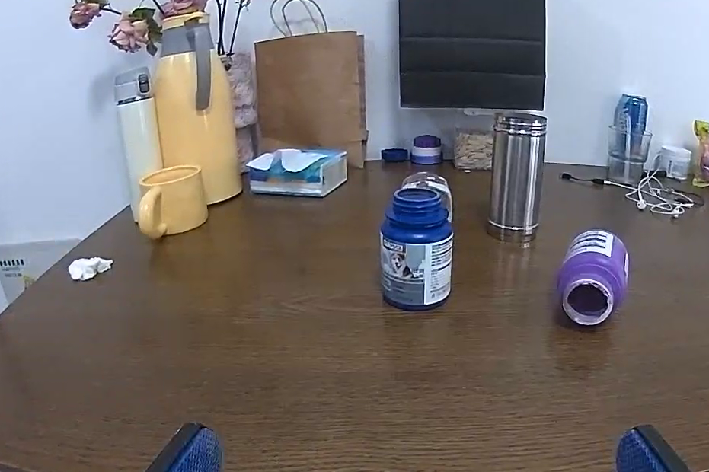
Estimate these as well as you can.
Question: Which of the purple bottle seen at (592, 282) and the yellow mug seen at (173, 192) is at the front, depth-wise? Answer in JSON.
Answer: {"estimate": "purple bottle"}

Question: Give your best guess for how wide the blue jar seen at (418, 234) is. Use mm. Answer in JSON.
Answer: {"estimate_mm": 59}

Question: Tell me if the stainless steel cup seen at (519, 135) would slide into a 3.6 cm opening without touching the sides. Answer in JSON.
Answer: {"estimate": false}

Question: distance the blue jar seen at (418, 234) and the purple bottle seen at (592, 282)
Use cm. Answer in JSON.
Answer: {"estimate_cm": 14.5}

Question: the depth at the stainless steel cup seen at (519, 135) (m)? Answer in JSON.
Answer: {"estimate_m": 0.488}

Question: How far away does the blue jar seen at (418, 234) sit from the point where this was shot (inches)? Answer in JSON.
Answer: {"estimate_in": 14.9}

